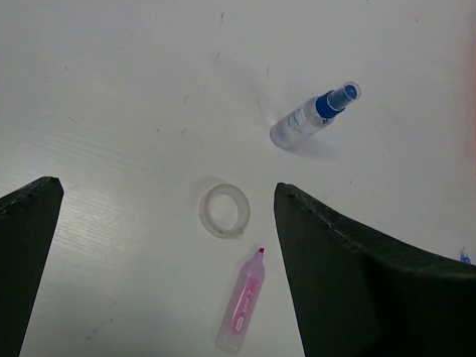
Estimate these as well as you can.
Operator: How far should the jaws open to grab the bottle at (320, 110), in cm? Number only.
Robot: 2.8
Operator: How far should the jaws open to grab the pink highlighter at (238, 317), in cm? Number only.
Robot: 2.6
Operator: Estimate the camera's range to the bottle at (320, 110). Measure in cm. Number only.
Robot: 36.2
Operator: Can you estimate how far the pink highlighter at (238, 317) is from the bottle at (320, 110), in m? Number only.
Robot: 0.213
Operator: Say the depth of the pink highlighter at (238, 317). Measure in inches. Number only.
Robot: 15.1
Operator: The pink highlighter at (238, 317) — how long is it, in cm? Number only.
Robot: 10.2
